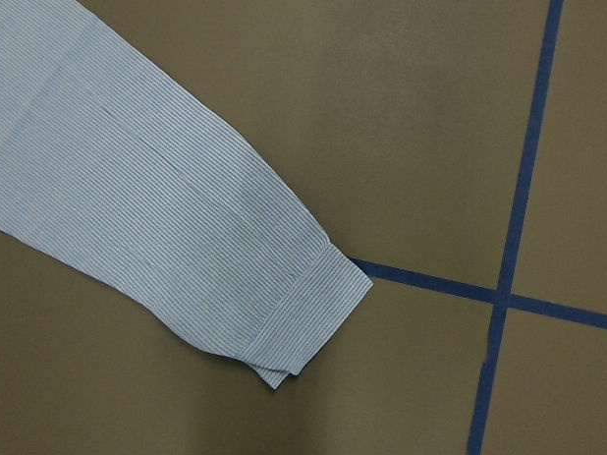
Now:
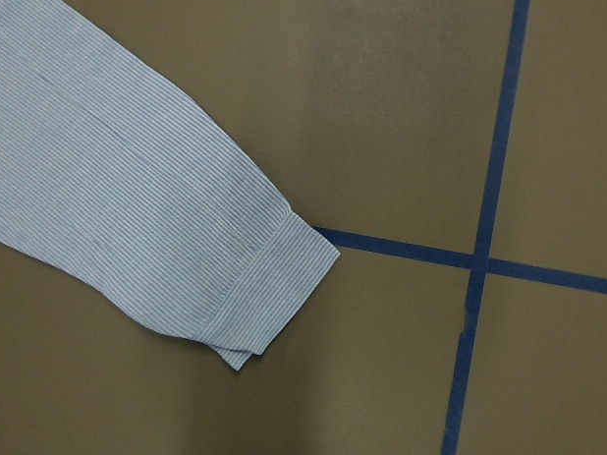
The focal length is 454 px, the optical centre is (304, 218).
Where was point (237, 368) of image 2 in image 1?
[274, 386]
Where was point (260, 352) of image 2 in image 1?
[297, 372]
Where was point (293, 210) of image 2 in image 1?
[331, 242]
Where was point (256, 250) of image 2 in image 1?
[296, 277]
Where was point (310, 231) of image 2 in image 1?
[347, 262]
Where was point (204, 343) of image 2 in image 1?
[245, 362]
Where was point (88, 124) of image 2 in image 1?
[146, 154]
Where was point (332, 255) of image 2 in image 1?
[365, 285]
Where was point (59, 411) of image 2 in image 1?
[104, 420]
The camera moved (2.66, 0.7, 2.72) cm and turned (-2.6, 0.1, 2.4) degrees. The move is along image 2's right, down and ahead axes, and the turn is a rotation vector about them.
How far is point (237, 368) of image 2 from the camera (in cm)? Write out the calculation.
Same point in image 1: (274, 386)
Lens distortion: small
Corrected for the turn = (274, 386) rotated by (2.6, -0.1, -2.4) degrees = (280, 364)
Parallax in x = 280 - 237 = 43 px
Pixels from centre = 280 - 304 = -24 px
Depth = (focal length · move right - pixels from centre · move ahead) / parallax = (454 · 2.66 - (-24) · 2.72) / 43 = (1207.64 - (-65.28)) / 43 = 1272.92 / 43 = 29.6 cm
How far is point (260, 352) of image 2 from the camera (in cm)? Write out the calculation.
Same point in image 1: (297, 372)
Lens distortion: small
Corrected for the turn = (297, 372) rotated by (2.6, -0.1, -2.4) degrees = (302, 350)
Parallax in x = 302 - 260 = 42 px
Pixels from centre = 302 - 304 = -2 px
Depth = (focal length · move right - pixels from centre · move ahead) / parallax = (454 · 2.66 - (-2) · 2.72) / 42 = (1207.64 - (-5.44)) / 42 = 1213.08 / 42 = 28.9 cm
